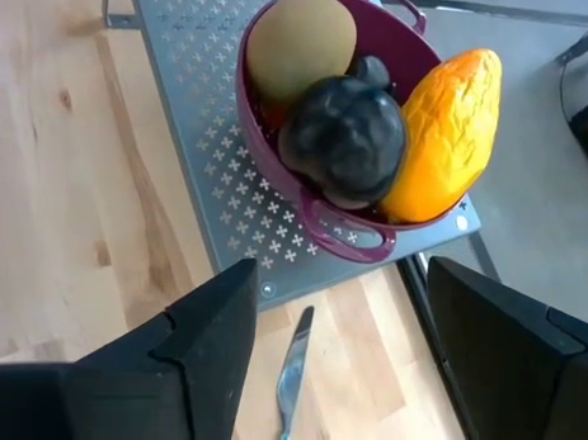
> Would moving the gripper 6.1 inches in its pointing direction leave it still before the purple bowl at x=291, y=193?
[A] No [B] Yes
A
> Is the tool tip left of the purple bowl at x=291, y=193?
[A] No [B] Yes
A
